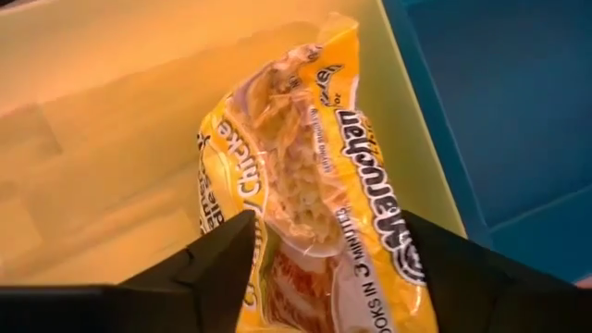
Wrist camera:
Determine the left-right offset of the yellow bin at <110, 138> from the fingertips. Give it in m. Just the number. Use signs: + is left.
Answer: +0.129
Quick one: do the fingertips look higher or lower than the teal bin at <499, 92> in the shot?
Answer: lower
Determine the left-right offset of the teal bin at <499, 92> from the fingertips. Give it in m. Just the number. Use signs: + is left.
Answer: -0.130
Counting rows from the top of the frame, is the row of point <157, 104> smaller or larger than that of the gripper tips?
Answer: smaller
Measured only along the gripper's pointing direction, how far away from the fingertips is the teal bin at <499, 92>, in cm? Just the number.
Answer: 11.9
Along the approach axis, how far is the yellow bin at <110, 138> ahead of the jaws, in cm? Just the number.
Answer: 8.5
